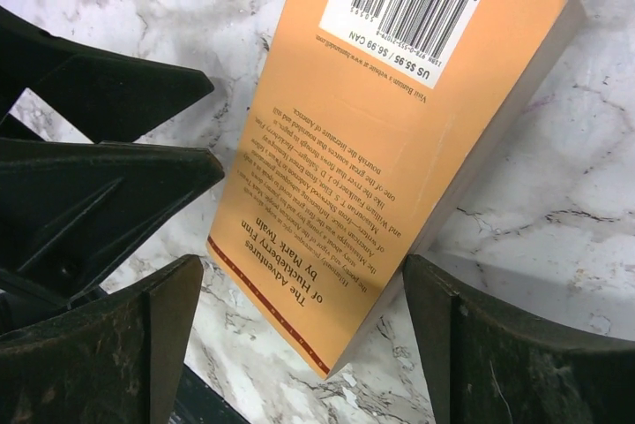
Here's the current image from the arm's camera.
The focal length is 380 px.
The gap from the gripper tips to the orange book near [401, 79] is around 7.6 cm.
